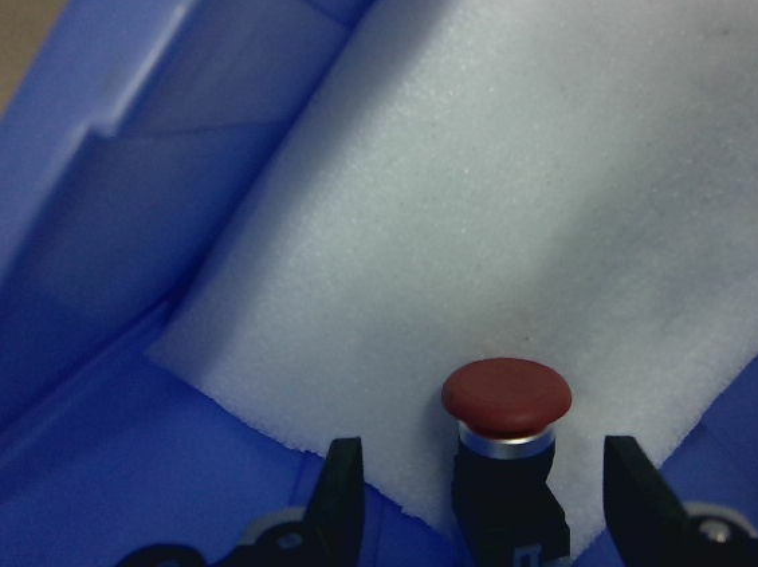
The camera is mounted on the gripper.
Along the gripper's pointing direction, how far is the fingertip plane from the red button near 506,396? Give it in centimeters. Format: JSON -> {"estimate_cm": 2.5}
